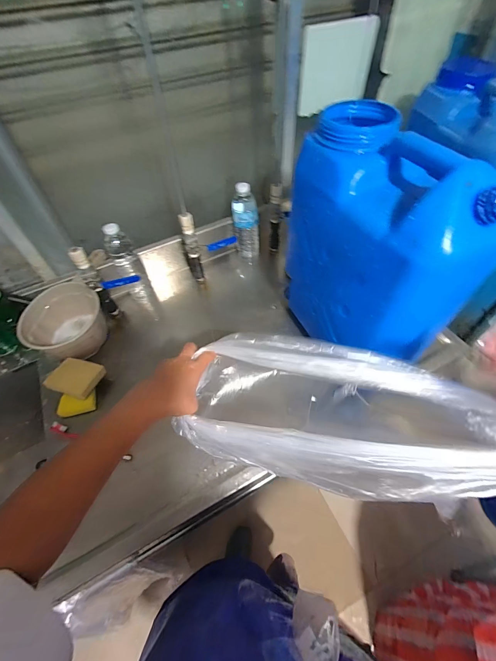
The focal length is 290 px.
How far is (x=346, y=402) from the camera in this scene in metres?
0.487

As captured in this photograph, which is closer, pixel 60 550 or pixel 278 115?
pixel 60 550

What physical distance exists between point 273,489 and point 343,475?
1.364 m

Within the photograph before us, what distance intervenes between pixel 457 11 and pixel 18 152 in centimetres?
118.8

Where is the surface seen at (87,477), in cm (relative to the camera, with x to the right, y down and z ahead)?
(-17.1, 15.7, 31.0)

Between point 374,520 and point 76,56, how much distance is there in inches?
69.78

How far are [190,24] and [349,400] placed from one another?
93.4cm

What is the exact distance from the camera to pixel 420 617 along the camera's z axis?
0.807 m

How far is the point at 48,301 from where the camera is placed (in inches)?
28.28

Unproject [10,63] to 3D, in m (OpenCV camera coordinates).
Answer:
(-0.474, -0.534, 0.582)

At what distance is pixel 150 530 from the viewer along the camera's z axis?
1.649 feet

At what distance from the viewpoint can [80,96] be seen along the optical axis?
694 millimetres

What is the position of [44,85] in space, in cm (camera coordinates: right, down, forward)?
(-44.7, -53.9, 64.1)

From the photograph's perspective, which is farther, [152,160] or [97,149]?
[152,160]

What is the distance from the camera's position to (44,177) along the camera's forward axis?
0.692m

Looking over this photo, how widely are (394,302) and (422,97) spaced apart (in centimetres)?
66.7

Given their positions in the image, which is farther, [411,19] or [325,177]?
[411,19]

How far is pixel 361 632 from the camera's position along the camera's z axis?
101.7 cm

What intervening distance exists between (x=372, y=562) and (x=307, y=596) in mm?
1168

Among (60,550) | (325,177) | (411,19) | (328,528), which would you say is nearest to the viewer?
(60,550)

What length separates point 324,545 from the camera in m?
1.277

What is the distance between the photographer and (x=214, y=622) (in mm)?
271

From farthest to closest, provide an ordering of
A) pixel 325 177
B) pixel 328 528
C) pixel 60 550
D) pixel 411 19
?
1. pixel 328 528
2. pixel 411 19
3. pixel 325 177
4. pixel 60 550
